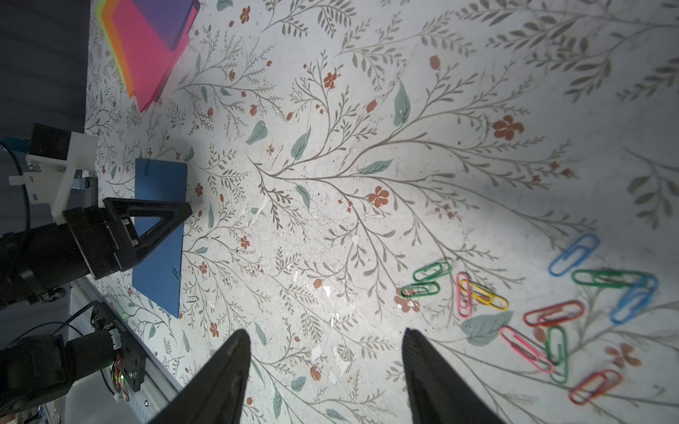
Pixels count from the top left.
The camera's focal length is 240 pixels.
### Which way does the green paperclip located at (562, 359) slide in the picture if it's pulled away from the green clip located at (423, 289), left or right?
right

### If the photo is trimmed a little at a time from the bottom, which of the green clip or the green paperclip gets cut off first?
the green paperclip

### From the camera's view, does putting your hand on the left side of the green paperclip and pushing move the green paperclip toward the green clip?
no

